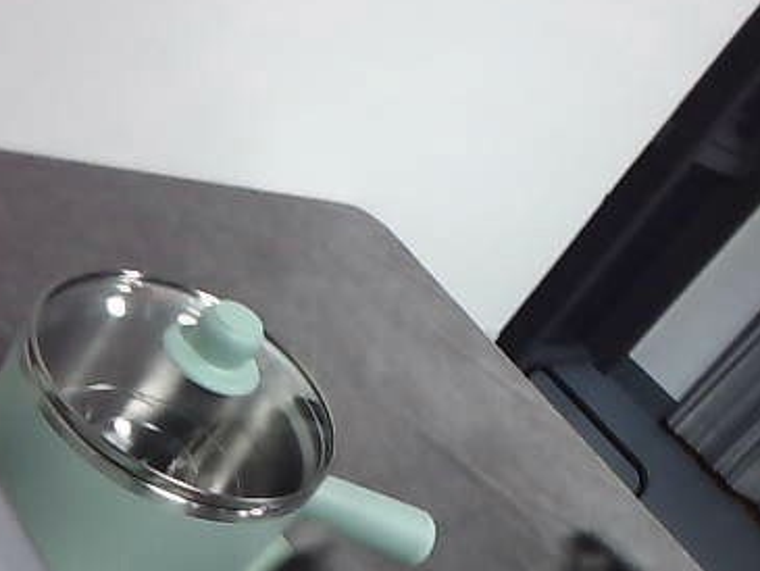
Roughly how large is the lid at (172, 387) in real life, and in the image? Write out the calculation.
True size ≈ 15.3 cm
Edges: (32, 319), (328, 464)
Apparent size = √((328 − 32)² + (464 − 319)²) = 330 px
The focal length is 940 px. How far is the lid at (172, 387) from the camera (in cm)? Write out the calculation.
Distance = focal length × true size ÷ apparent size = 940 × 15.3 ÷ 330 = 43.6 cm
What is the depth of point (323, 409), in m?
0.509
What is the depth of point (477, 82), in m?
1.185
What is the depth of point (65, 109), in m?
0.811
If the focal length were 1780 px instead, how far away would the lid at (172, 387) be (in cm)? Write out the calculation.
Distance = focal length × true size ÷ apparent size = 1780 × 15.3 ÷ 330 = 82.5 cm
